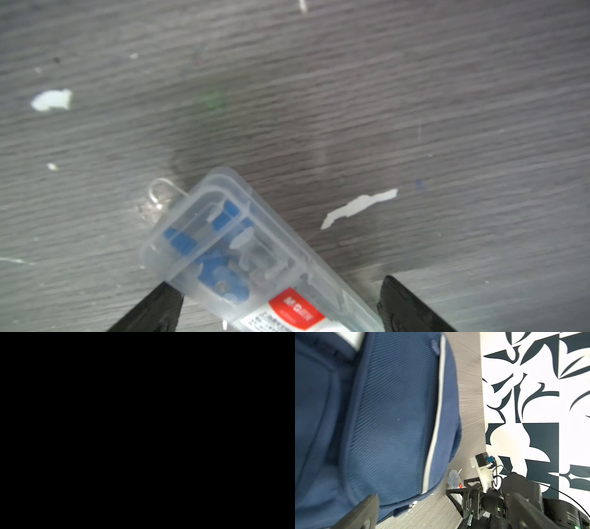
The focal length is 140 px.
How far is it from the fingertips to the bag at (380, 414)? 9.5 centimetres.
